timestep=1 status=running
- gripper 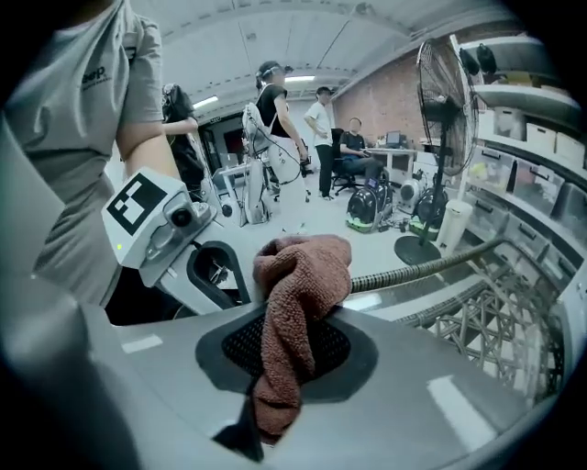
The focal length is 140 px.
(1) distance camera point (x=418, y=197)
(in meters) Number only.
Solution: 1.27
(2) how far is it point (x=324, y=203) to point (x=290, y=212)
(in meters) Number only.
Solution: 1.04
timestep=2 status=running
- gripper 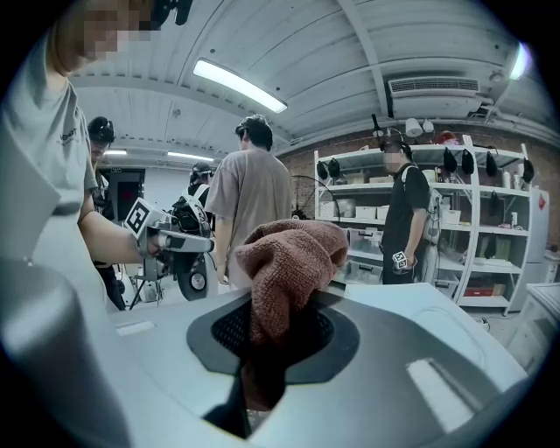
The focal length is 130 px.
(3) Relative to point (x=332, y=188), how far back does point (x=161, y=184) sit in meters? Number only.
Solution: 1.85
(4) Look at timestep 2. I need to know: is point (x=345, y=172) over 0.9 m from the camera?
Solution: Yep.
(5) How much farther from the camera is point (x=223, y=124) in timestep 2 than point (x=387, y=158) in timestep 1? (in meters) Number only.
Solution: 0.41
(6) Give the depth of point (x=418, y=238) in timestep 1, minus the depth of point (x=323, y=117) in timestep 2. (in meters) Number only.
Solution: -0.90
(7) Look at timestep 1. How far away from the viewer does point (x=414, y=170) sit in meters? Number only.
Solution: 1.35
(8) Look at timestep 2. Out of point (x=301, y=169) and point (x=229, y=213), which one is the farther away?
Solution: point (x=301, y=169)
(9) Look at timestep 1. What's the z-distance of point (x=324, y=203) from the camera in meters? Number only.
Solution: 2.08
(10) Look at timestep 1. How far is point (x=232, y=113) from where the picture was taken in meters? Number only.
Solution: 3.51
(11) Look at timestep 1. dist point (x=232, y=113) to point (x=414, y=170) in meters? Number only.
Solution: 5.19
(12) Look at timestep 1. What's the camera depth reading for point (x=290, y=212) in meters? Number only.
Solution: 1.20
